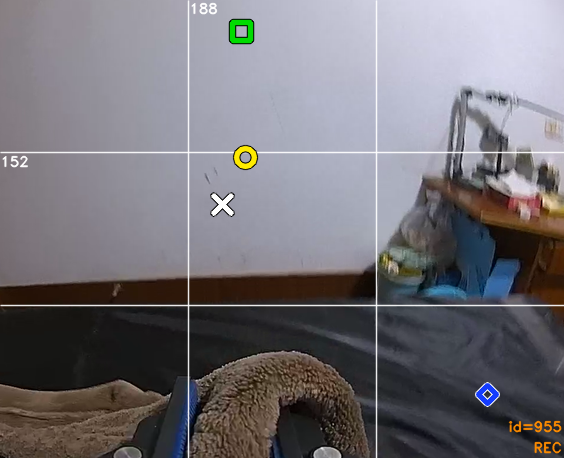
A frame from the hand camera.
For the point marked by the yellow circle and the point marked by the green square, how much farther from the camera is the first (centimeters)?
Along the optical axis, the point marked by the yellow circle is offset behind the point marked by the green square by 19 cm.
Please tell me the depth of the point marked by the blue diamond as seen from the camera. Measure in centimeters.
The estimated depth of the point marked by the blue diamond from the camera is 27 cm.
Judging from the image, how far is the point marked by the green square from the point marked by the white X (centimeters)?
The distance separating the point marked by the green square and the point marked by the white X is roughly 68 cm.
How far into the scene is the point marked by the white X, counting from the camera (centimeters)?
The camera is separated from the point marked by the white X by 142 cm.
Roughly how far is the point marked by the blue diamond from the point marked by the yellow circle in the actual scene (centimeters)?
The real-world distance between the point marked by the blue diamond and the point marked by the yellow circle is approximately 121 cm.
